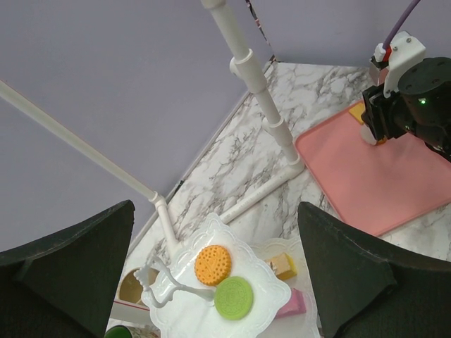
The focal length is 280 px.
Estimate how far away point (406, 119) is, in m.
0.401
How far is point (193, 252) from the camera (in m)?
0.358
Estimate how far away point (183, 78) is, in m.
0.757
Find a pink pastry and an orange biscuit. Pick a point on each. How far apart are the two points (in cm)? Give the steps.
Pink pastry: pixel (294, 306), depth ≈ 36.0 cm
Orange biscuit: pixel (213, 260), depth ≈ 33.1 cm
Gap in the image plane ≈ 12.6 cm
Depth gap = 36.0 − 33.1 = 2.9 cm
Distance = √(gap in the image plane² + depth gap²) = √(12.6² + 2.9²) = 12.9 cm
